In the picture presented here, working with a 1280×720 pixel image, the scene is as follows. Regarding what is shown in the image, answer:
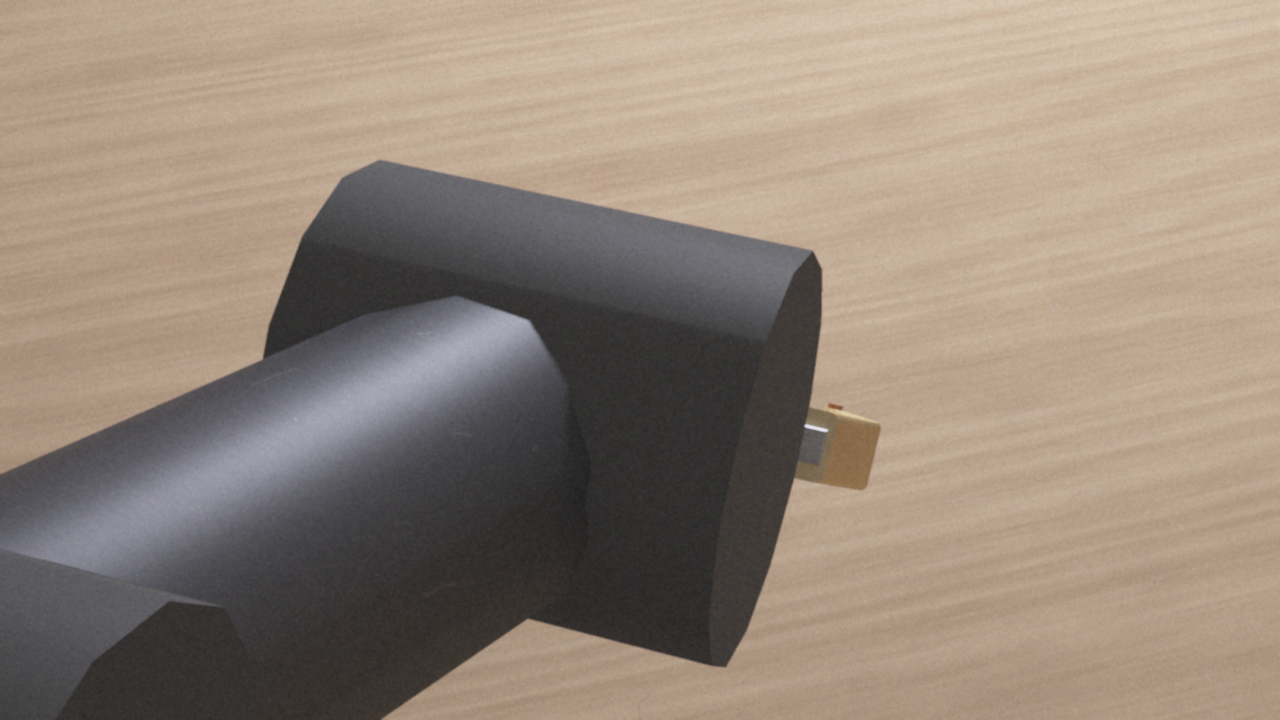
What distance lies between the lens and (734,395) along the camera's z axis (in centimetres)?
36.7

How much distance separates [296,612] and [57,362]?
70.7 cm

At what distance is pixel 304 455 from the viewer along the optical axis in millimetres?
325

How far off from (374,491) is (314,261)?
0.074m

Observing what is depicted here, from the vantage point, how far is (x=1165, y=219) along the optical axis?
1.066m

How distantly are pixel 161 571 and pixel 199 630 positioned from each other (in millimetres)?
24

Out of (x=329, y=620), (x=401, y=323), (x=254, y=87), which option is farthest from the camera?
(x=254, y=87)

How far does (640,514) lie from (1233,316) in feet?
2.318

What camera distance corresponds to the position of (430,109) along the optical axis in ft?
3.706

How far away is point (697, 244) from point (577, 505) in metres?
0.058

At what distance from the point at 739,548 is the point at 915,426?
0.571 m

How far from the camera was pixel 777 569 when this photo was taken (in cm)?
88.9

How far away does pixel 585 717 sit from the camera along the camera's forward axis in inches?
32.68

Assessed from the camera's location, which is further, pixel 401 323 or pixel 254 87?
pixel 254 87

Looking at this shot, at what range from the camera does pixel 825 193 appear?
3.540 feet

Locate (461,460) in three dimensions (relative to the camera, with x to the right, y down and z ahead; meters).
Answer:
(-0.030, 0.017, 0.345)

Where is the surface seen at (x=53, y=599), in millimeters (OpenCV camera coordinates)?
(-74, 30, 259)

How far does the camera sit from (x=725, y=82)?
1.151 m

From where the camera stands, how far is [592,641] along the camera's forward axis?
0.859m

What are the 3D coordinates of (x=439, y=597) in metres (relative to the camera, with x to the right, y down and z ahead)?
(-0.033, 0.039, 0.338)

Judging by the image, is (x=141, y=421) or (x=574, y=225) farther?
(x=574, y=225)

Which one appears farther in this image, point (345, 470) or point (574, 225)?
point (574, 225)

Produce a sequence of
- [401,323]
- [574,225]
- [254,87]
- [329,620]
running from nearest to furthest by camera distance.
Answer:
[329,620], [401,323], [574,225], [254,87]
